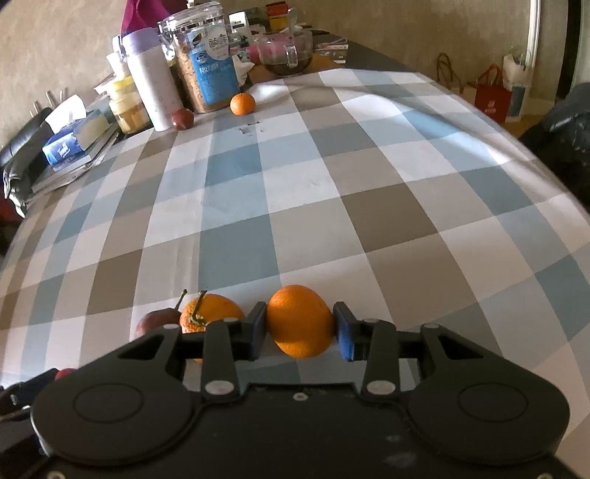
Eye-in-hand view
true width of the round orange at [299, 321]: 3.0 centimeters
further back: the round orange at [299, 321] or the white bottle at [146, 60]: The white bottle
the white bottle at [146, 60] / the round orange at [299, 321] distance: 43.6 centimeters
